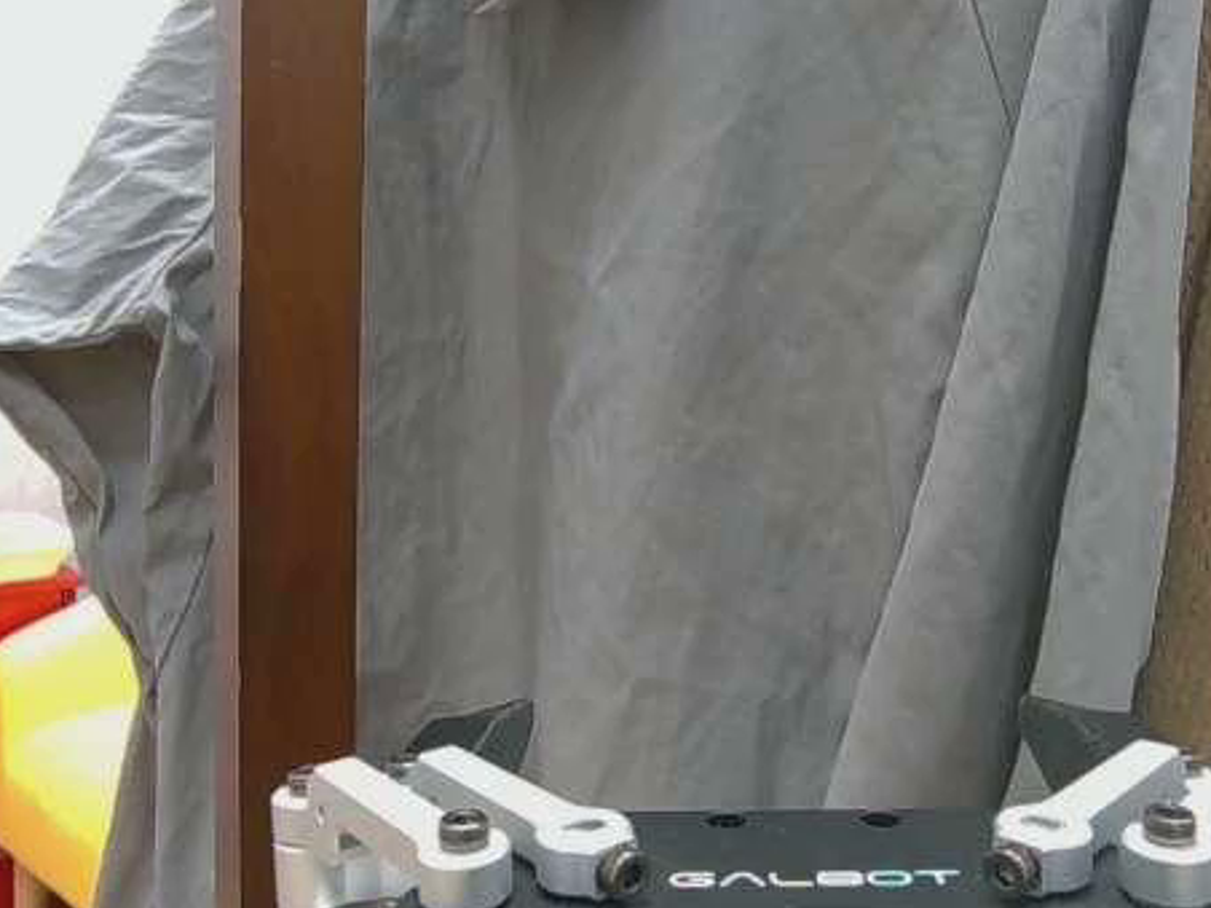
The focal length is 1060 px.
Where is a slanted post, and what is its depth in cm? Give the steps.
Location: (296, 467)
Endpoints: (222, 462), (358, 464)
Span in the image = sqrt((358 - 222)^2 + (464 - 462)^2) = 136 px
Physical span: about 4.0 cm
Depth = focal length * physical span / span in the image = 1060 * 4.0 / 136 = 31.2 cm
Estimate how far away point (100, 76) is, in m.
1.542
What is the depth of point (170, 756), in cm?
44.2
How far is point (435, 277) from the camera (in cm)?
39.7
